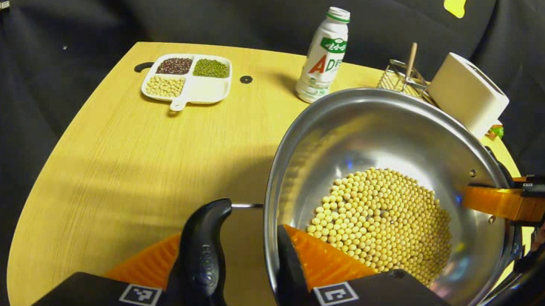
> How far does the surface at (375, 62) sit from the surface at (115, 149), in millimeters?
Somewhere around 808 mm.
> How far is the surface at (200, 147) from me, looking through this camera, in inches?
That's 12.8 in.
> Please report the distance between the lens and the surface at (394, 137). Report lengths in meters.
I'd say 0.243 m.
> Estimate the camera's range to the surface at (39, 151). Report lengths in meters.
That's 0.456 m.
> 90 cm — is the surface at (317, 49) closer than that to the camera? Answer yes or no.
Yes
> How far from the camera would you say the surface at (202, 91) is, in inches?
15.1 in from the camera.
